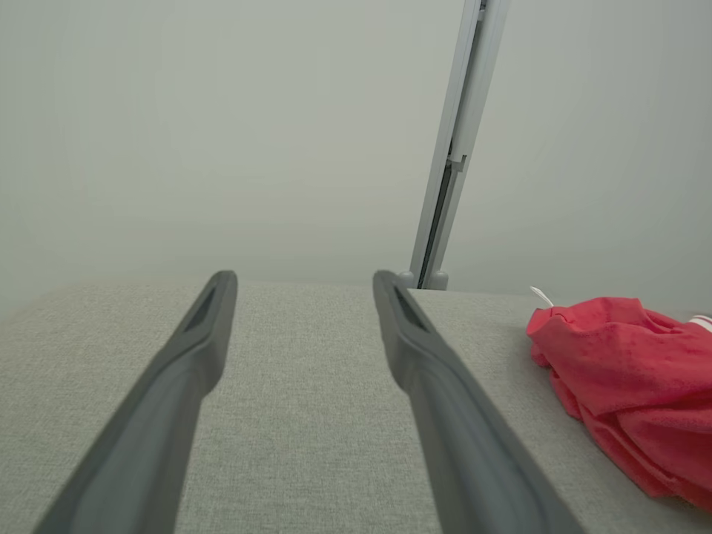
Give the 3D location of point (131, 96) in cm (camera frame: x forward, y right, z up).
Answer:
(60.5, -40.7, 31.0)

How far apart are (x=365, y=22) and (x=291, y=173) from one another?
0.296 m

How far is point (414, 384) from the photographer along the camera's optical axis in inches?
3.06

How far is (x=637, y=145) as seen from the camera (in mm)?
799

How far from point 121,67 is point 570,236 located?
3.248 feet

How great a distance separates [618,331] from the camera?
27.0 cm

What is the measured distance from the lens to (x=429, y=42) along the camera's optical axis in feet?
2.131

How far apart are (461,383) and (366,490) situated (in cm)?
20.1

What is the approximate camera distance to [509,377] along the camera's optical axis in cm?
34.8

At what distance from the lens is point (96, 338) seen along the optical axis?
326 mm

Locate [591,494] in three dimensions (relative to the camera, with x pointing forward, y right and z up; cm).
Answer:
(25.3, 15.5, -15.0)

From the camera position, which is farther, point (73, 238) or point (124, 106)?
point (73, 238)

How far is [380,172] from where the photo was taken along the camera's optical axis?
74.0cm

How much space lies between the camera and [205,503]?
0.209m

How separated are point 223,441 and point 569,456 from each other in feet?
0.811

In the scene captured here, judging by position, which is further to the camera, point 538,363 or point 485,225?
point 485,225

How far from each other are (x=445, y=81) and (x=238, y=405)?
0.660m

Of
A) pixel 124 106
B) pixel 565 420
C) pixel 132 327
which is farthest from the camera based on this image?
pixel 124 106

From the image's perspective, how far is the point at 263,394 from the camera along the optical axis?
11.35 inches

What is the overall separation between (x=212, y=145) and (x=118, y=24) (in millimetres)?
248

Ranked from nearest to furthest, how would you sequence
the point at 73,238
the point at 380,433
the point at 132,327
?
the point at 380,433, the point at 132,327, the point at 73,238

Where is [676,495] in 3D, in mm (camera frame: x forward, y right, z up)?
(255, 213, -152)

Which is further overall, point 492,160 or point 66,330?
point 492,160
